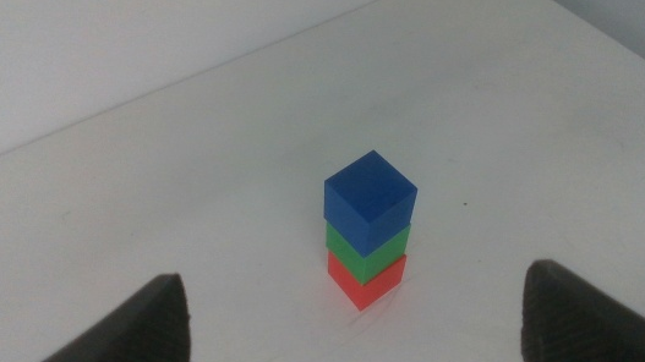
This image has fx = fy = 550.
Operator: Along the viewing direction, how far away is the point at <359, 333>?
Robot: 19.6 in
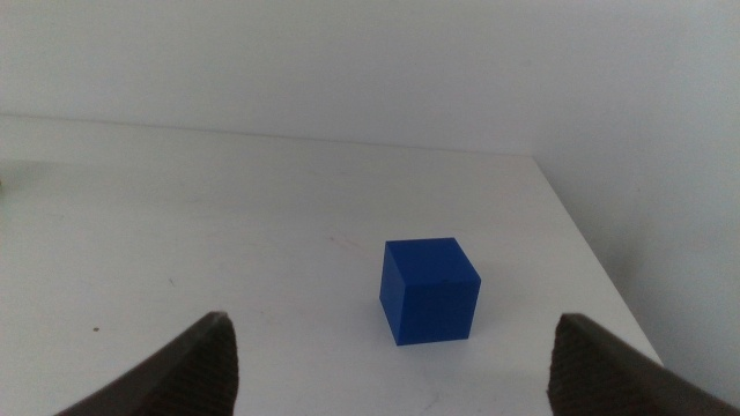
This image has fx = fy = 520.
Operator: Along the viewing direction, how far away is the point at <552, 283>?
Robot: 16.9 in
